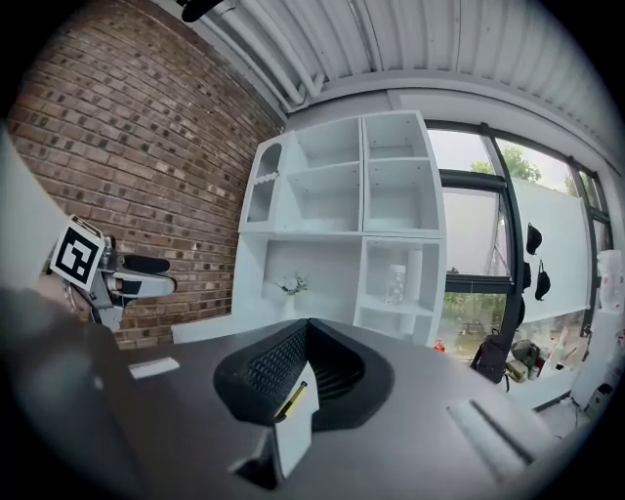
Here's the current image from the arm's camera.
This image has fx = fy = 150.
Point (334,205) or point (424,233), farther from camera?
Point (334,205).
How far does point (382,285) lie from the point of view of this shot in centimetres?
Roughly 74.0 centimeters.
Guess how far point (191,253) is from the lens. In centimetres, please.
Roughly 68.1 centimeters.
